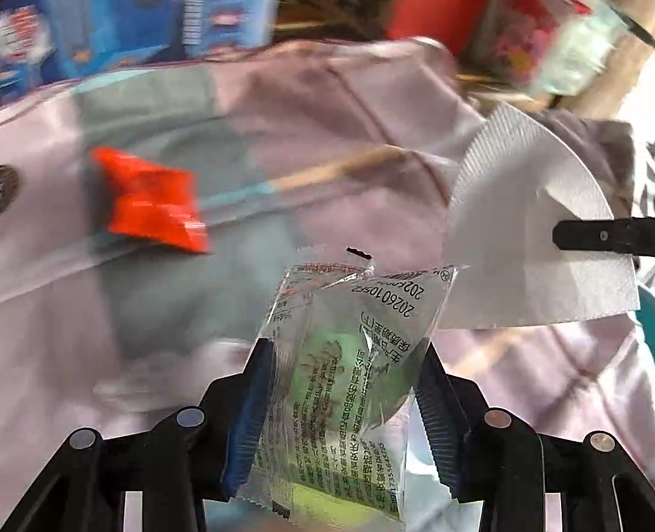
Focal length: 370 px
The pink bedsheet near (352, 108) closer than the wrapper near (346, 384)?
No

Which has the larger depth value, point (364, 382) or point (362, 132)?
Point (362, 132)

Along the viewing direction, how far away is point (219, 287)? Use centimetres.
Approximately 24.2 centimeters

